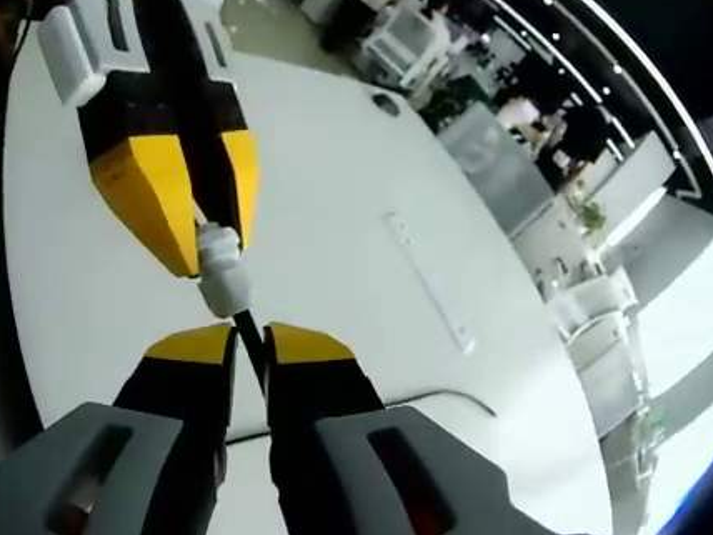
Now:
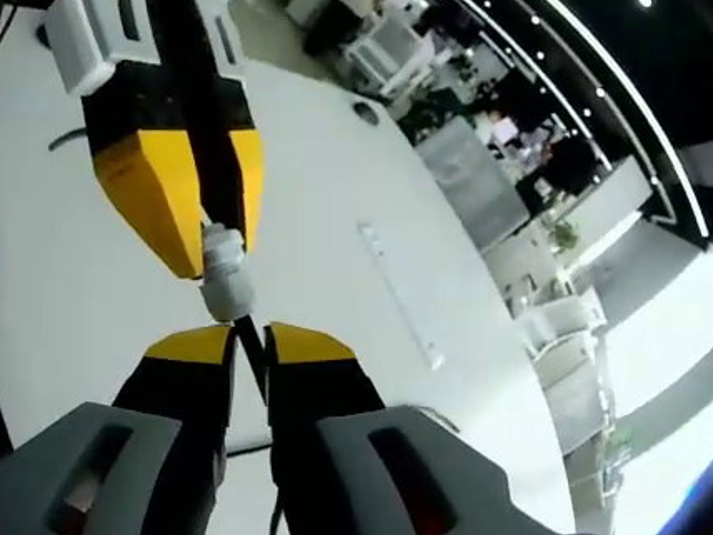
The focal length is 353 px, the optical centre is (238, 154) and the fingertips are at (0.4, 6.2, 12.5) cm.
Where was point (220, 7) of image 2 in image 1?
[210, 12]
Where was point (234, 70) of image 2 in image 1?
[224, 73]
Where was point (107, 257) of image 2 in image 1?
[126, 256]
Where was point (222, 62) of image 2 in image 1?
[212, 66]
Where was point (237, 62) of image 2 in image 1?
[228, 65]
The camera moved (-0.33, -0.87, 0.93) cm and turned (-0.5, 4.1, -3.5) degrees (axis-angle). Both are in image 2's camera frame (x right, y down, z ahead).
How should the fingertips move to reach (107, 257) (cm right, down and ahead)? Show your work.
Same point in image 1: (126, 256)
Lens distortion: too large to triangulate
Estimated depth ~ 31.6 cm
Right of the camera ~ -12.7 cm
Down from the camera ~ 10.1 cm
Offset = (right, down, depth) - fingertips = (-12.7, 10.1, 31.6) - (0.4, 6.2, 12.5) = (-13.1, 3.9, 19.1) cm
Between the fingers? no
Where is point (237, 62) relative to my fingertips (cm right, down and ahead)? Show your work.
Same point in image 1: (228, 65)
Lens distortion: too large to triangulate
Estimated depth ~ 14.5 cm
Right of the camera = (x - centre x) * depth / focal length = (237 - 238) * 14.5 / 353 = 0.0 cm
Down from the camera = (y - centre y) * depth / focal length = (62 - 154) * 14.5 / 353 = -3.8 cm
Offset = (right, down, depth) - fingertips = (0.0, -3.8, 14.5) - (0.4, 6.2, 12.5) = (-0.4, -10.0, 2.0) cm
Between the fingers? no
